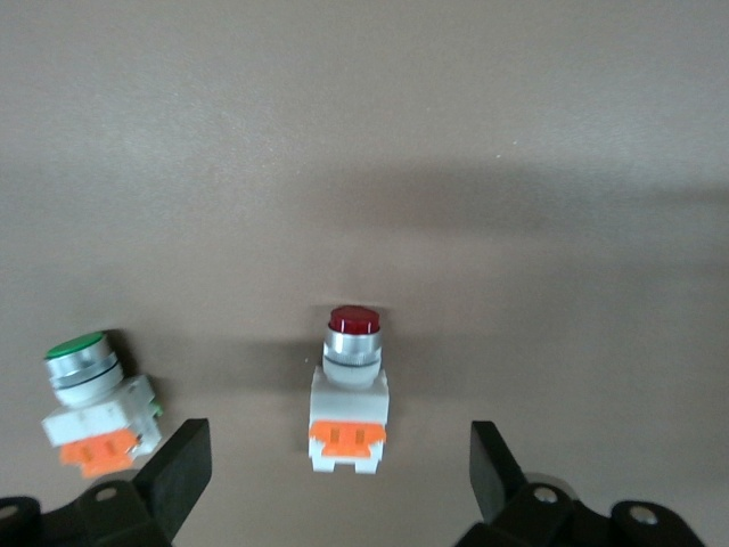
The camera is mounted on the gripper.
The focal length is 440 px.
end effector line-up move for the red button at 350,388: 2 millimetres right, 7 millimetres up.
